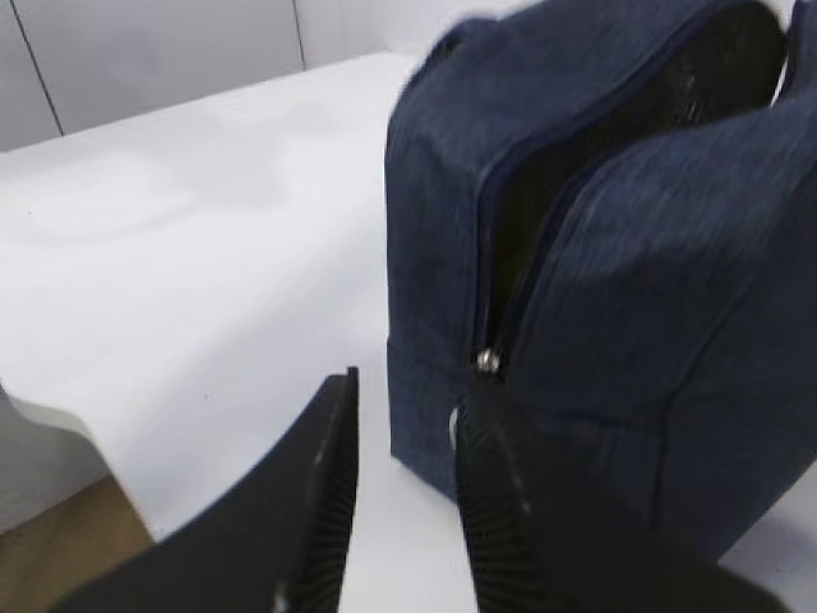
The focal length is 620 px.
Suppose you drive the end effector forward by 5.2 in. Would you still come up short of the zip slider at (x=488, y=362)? no
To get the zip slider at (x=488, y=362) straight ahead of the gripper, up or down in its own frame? down
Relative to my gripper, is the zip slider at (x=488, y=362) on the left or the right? right
